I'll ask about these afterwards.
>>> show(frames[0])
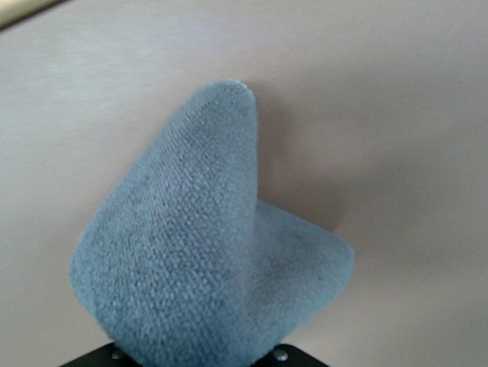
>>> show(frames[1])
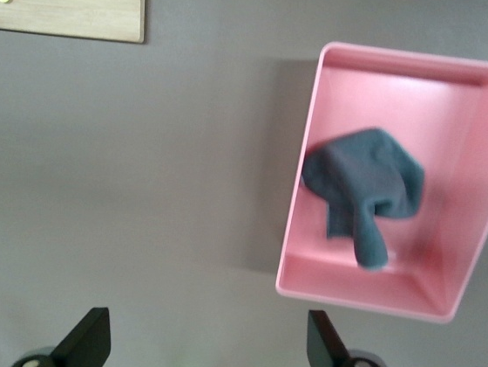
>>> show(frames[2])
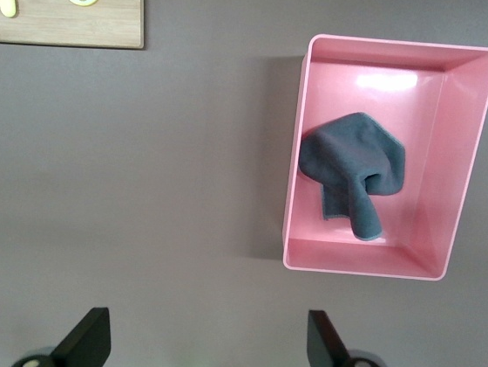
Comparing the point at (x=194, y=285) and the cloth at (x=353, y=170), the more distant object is the point at (x=194, y=285).
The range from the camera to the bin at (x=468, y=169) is 0.465 m.
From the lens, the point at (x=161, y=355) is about 0.643 m away.
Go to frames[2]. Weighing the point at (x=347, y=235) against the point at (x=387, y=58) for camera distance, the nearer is the point at (x=387, y=58).
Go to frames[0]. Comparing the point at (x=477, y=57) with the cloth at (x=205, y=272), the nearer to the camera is the cloth at (x=205, y=272).
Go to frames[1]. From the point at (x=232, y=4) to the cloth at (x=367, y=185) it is 0.300 m.
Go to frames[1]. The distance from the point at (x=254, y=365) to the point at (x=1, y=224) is 0.531 m.
